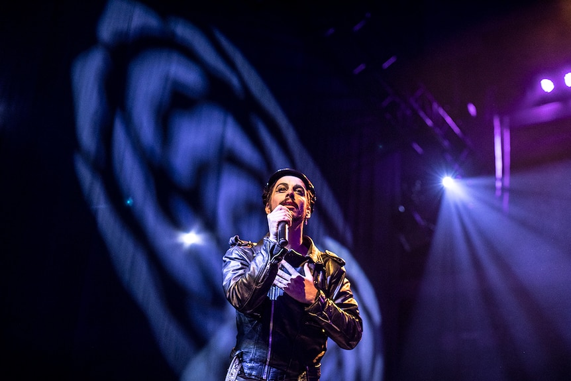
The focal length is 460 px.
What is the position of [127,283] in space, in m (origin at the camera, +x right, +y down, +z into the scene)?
(-1.33, 0.78, 3.90)

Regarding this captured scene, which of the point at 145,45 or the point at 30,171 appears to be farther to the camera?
the point at 145,45

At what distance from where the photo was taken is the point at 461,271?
597 cm

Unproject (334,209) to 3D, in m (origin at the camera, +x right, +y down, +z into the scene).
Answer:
(0.59, 0.23, 5.50)

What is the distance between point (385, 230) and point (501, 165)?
1917mm

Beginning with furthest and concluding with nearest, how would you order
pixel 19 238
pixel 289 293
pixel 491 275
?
1. pixel 491 275
2. pixel 19 238
3. pixel 289 293

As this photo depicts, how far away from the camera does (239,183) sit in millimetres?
4641

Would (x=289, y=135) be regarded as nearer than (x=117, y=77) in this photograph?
No

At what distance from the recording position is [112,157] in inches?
160

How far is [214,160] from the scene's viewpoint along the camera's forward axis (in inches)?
180

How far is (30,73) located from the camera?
154 inches

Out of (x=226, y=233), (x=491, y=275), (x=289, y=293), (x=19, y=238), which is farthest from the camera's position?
(x=491, y=275)

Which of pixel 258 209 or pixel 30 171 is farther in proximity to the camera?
pixel 258 209

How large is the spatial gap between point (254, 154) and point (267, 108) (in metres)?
0.59

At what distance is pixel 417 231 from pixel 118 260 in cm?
404

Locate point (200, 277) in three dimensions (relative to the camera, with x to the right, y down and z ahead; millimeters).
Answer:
(-772, 787, 4203)

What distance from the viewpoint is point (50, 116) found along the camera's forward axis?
394cm

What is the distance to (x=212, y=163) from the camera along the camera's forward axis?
15.0ft

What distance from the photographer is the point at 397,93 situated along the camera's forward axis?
19.4ft

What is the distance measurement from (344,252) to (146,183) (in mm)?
2415

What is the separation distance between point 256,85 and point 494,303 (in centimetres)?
377

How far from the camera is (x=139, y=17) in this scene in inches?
177

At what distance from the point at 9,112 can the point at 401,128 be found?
14.6 feet
